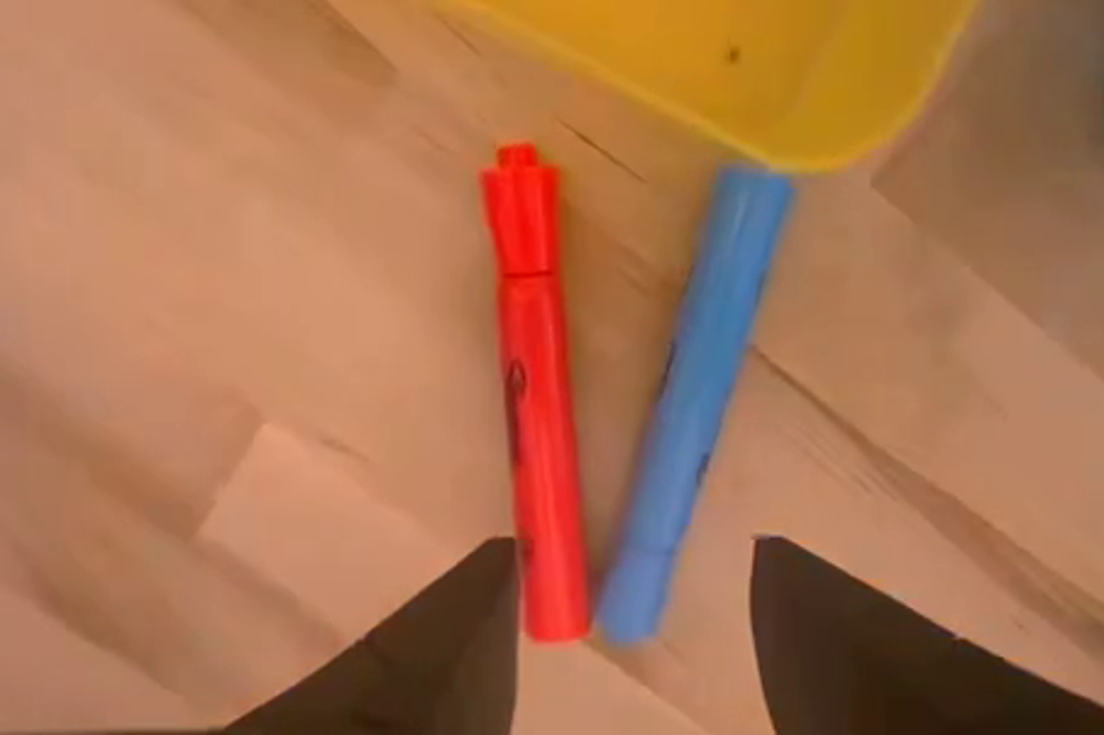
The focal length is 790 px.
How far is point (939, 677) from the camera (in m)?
0.067
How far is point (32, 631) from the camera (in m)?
0.237
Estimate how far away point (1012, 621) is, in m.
0.215
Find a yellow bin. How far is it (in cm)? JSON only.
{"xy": [795, 69], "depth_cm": 18.1}
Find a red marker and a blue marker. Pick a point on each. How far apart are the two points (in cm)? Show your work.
Red marker: pixel (521, 184), depth: about 17.9 cm
Blue marker: pixel (751, 203), depth: about 17.7 cm
Offset across the image: about 5.2 cm
Depth offset = 17.9 - 17.7 = 0.2 cm
Distance = sqrt(offset across the image^2 + depth offset^2) = sqrt(5.2^2 + 0.2^2) = 5.2 cm
